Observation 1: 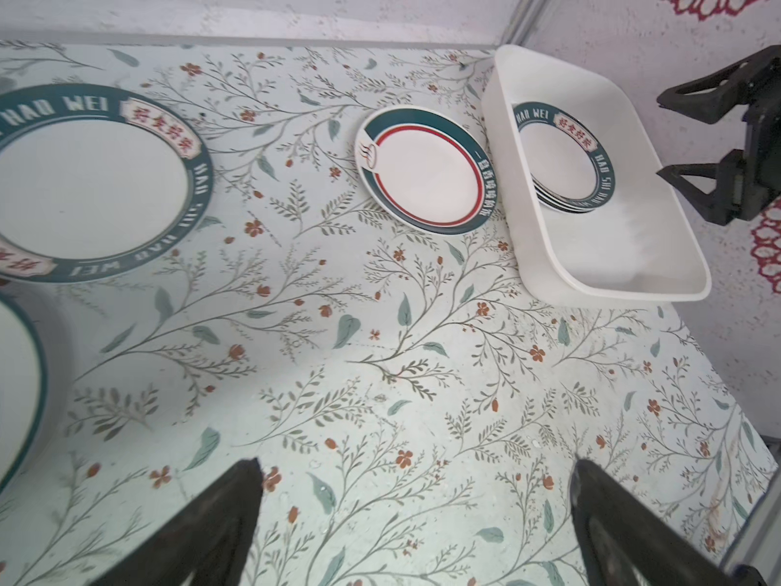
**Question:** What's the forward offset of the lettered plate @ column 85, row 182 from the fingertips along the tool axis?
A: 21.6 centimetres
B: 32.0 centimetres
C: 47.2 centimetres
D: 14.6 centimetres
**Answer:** A

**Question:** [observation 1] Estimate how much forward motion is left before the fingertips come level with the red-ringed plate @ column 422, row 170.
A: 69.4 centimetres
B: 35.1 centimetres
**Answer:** B

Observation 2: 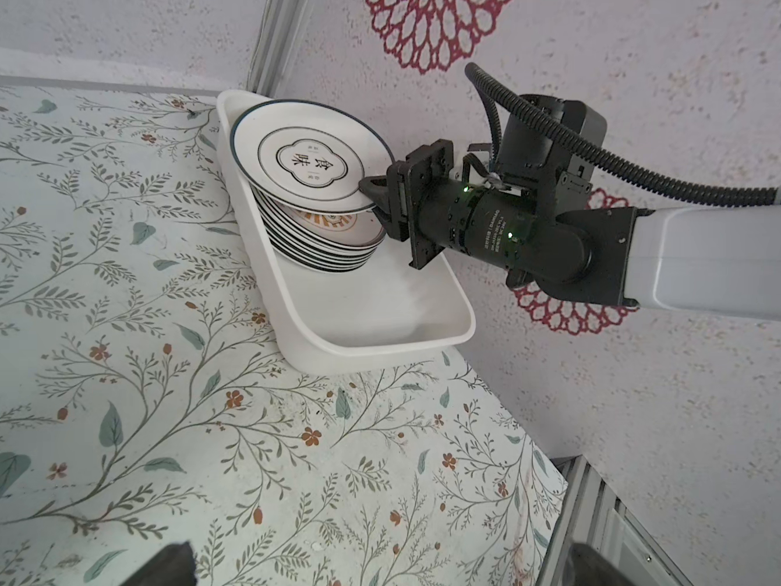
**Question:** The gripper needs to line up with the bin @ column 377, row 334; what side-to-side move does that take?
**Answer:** 0.7 centimetres left

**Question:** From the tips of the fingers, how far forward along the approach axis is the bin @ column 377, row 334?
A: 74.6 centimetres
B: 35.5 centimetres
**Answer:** B

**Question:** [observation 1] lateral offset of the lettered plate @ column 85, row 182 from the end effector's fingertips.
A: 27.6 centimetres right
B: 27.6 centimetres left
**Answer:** B

